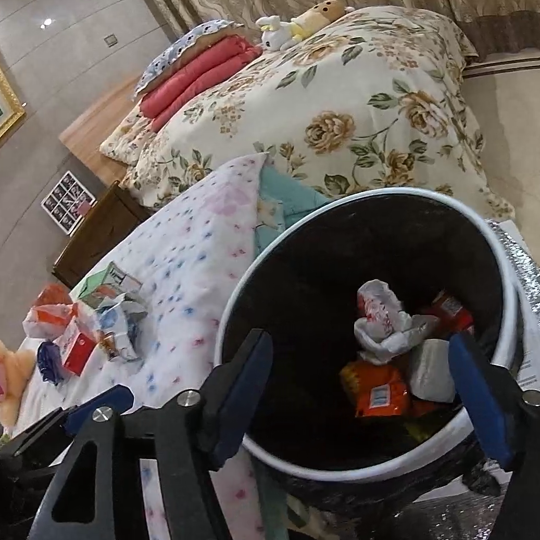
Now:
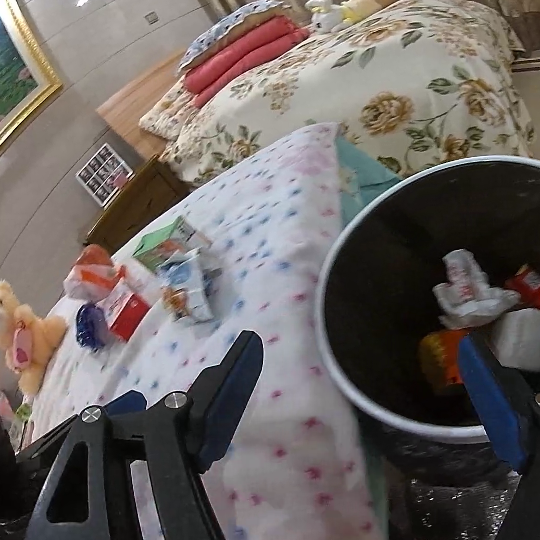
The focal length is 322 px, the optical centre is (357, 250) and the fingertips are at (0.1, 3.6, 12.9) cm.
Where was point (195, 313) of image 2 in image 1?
[123, 354]
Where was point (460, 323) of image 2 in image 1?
[383, 353]
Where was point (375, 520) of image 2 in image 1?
out of view
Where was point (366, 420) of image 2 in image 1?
[261, 465]
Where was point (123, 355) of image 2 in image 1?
[77, 388]
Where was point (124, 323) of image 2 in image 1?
[76, 360]
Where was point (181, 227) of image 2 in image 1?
[114, 272]
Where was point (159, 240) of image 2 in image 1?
[96, 284]
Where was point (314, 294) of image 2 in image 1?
[215, 337]
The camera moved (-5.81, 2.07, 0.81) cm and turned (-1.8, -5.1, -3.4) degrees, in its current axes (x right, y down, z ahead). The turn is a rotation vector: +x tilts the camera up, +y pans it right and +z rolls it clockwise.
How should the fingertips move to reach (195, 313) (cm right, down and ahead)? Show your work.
Same point in image 1: (123, 354)
Lens distortion: too large to triangulate
Depth by eye ≈ 21.6 cm
Right of the camera ≈ -12.2 cm
Down from the camera ≈ 4.7 cm
Offset = (right, down, depth) - fingertips = (-12.2, 4.7, 21.6) - (0.1, 3.6, 12.9) = (-12.3, 1.1, 8.7) cm
Between the fingers? no
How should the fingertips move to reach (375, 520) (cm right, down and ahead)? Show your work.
Same point in image 1: out of view, so can't triangulate
Depth by eye ≈ 11.7 cm
Right of the camera ≈ 0.9 cm
Down from the camera ≈ 13.4 cm
Offset = (right, down, depth) - fingertips = (0.9, 13.4, 11.7) - (0.1, 3.6, 12.9) = (0.8, 9.8, -1.2) cm
Between the fingers? no
